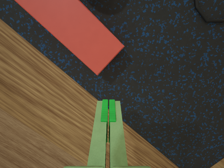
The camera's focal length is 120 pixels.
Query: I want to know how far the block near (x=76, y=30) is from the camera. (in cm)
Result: approximately 12.8 centimetres
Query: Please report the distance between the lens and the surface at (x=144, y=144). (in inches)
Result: approximately 7.9 inches
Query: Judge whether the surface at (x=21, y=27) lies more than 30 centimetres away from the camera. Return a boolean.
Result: false
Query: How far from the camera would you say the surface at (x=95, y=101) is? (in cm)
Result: approximately 18.2 centimetres
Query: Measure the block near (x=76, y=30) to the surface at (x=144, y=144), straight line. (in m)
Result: approximately 0.191 metres
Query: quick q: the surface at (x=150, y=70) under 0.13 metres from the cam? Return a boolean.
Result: false
